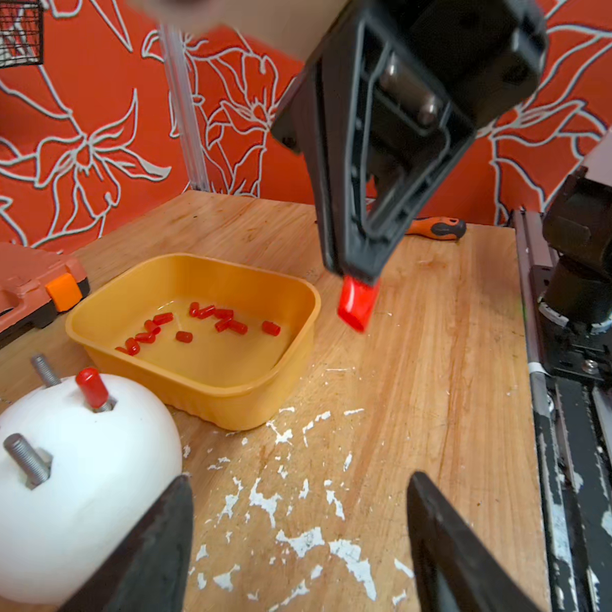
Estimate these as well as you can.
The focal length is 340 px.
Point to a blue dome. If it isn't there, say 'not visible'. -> not visible
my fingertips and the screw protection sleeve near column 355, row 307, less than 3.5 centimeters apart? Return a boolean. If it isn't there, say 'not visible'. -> False
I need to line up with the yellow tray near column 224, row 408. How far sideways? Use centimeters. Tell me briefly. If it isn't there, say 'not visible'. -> Should be 5.7 centimeters to the left.
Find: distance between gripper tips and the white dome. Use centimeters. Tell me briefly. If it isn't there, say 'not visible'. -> The white dome is 14.2 centimeters away.
